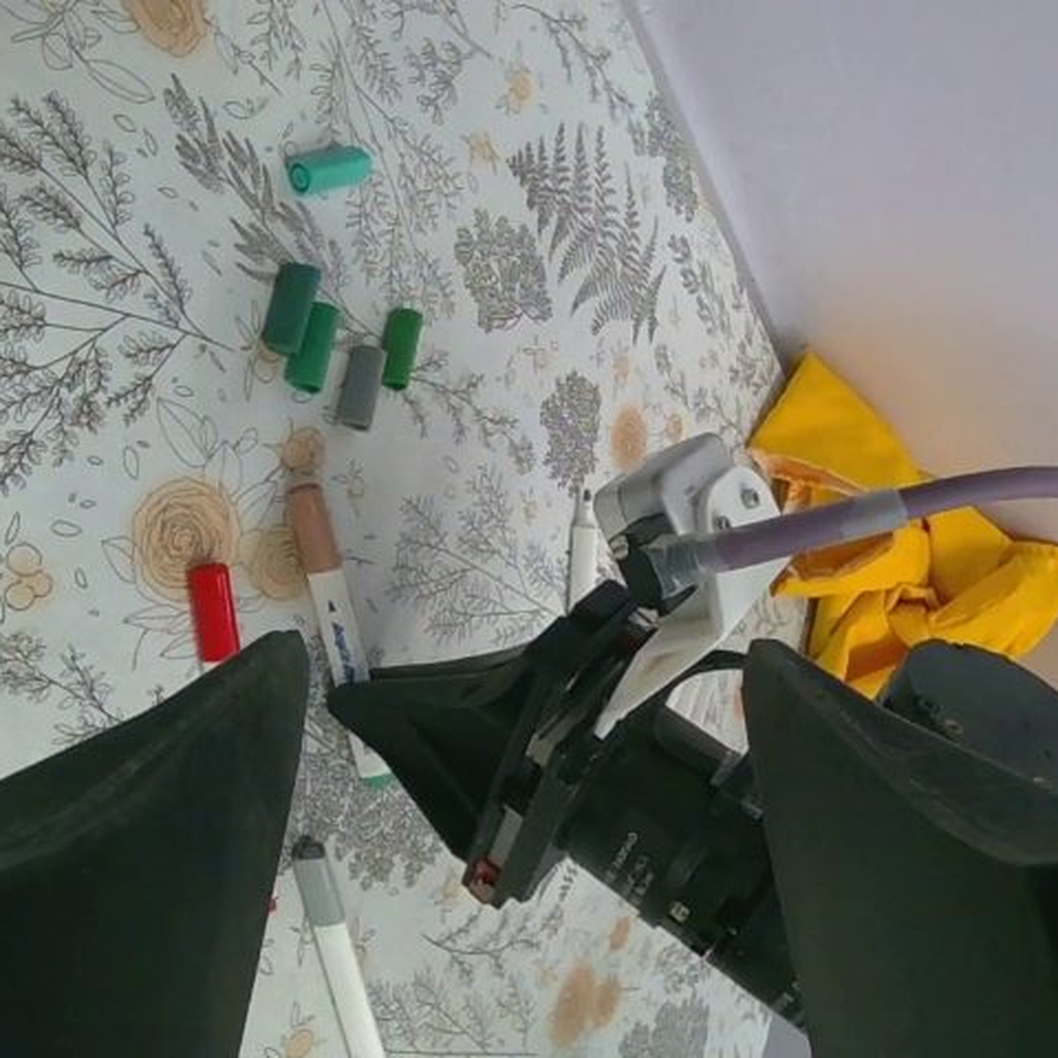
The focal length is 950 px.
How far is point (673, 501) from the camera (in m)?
0.235
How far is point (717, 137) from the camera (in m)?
0.581
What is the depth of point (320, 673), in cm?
35.0
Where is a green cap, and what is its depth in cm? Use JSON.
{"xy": [309, 362], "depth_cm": 32.3}
